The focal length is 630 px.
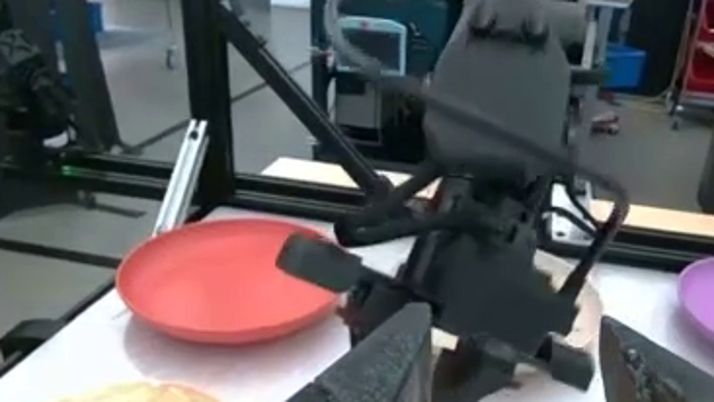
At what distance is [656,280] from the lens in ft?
2.01

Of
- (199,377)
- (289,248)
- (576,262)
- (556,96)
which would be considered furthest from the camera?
(576,262)

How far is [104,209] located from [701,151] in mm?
3052

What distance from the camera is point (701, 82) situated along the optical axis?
3313 mm

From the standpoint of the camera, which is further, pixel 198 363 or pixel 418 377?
pixel 198 363

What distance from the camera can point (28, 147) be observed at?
78.8cm

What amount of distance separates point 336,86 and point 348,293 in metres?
2.57

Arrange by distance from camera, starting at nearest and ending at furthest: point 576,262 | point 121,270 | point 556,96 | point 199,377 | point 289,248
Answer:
point 556,96 → point 289,248 → point 199,377 → point 121,270 → point 576,262

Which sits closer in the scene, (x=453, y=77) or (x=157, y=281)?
(x=453, y=77)

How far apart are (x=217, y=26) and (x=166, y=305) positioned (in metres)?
0.29

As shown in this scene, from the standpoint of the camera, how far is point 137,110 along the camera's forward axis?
11.593 feet

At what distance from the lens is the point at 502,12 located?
0.27 meters

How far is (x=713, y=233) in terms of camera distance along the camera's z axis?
0.69 m

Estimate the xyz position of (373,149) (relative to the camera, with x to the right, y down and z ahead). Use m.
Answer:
(0.084, -0.231, 2.867)

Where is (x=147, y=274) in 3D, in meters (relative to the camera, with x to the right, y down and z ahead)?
(-0.178, 0.064, 0.573)

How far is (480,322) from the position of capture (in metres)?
0.28

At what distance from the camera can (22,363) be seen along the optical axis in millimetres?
503

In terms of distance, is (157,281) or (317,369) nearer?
(317,369)

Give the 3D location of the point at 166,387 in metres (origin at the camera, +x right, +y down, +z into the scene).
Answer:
(-0.133, 0.133, 0.466)

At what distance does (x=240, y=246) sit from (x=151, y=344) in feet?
0.46

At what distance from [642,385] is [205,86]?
668 millimetres

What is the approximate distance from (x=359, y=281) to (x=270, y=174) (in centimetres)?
55.6

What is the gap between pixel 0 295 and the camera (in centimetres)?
218.8
